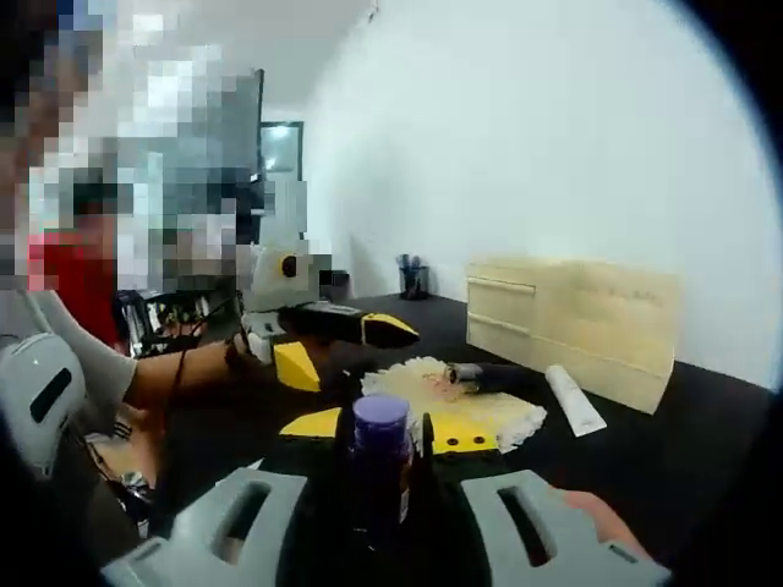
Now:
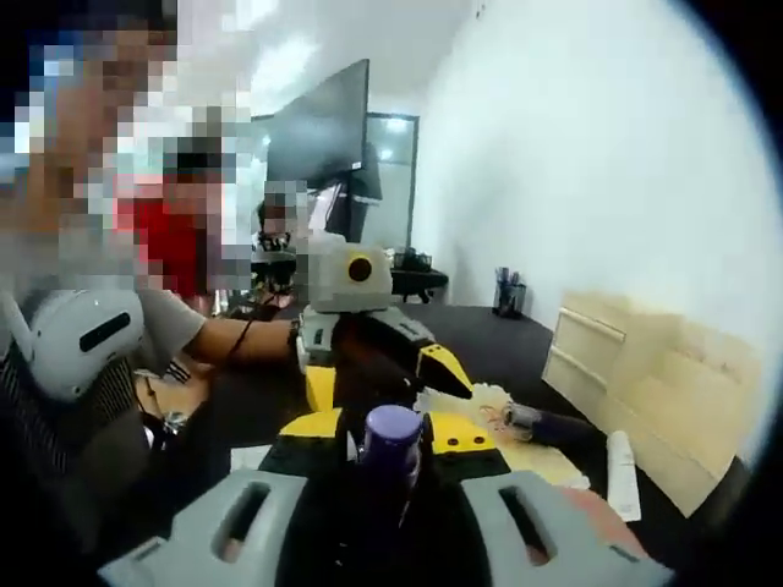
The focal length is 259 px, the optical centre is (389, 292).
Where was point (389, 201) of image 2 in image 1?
[279, 209]
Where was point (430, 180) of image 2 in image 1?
[317, 183]
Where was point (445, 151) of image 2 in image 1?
[332, 151]
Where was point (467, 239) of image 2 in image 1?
[362, 234]
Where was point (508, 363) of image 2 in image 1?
[431, 337]
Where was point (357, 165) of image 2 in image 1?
[254, 177]
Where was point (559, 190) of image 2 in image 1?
[449, 174]
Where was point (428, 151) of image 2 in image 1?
[314, 154]
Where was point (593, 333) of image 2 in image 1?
[504, 292]
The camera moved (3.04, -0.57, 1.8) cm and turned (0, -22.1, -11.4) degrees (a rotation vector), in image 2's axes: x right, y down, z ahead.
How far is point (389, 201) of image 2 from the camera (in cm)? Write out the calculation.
In image 1: (279, 209)
Lens distortion: too large to triangulate
Depth by eye ≈ 254.6 cm
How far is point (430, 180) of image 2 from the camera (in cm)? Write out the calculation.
In image 1: (317, 183)
Lens distortion: too large to triangulate
Depth by eye ≈ 193.5 cm
